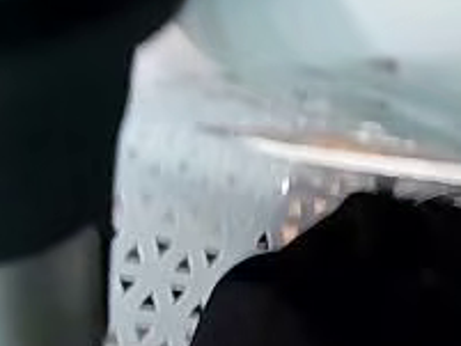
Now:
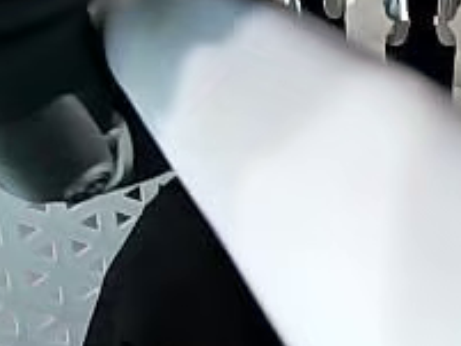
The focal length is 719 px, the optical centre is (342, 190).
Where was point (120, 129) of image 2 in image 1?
on the gripper
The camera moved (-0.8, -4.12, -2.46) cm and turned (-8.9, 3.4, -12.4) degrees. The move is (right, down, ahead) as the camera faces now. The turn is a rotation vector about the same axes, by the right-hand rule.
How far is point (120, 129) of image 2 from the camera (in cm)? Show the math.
Match in image 1: it moves with the camera, so can't triangulate
Depth by eye: about 8.5 cm
